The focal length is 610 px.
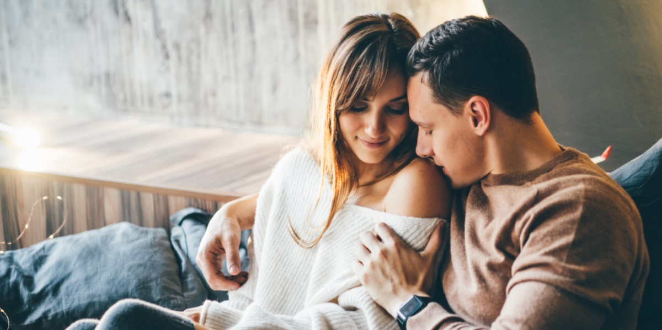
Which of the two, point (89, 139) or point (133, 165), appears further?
point (89, 139)

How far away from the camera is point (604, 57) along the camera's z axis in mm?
1697

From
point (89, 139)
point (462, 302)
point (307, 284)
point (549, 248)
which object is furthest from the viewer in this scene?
point (89, 139)

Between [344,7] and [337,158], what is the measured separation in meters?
1.58

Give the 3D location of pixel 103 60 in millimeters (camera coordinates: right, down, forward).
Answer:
(-1287, -593, 3449)

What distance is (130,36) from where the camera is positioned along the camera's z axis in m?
3.33

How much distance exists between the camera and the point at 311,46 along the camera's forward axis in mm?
2848

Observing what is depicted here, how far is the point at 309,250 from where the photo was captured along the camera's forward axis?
1.33 metres

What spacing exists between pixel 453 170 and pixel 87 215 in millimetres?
1499

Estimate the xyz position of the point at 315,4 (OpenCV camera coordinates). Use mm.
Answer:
(-72, -738, 2793)

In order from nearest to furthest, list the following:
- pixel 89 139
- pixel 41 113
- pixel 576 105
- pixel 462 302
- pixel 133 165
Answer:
pixel 462 302 → pixel 576 105 → pixel 133 165 → pixel 89 139 → pixel 41 113

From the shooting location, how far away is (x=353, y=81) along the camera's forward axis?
1.17 metres

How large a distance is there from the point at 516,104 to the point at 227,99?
228 cm

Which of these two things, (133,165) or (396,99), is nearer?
(396,99)

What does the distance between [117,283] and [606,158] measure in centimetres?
145

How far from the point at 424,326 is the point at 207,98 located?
2.40m

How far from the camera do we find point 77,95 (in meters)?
3.54

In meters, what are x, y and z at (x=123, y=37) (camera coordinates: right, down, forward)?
(-1.14, -0.70, 3.35)

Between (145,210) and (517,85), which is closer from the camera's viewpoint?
(517,85)

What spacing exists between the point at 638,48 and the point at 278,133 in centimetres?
177

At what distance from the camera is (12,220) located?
223cm

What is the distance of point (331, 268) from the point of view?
1263 mm

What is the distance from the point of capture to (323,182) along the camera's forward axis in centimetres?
132
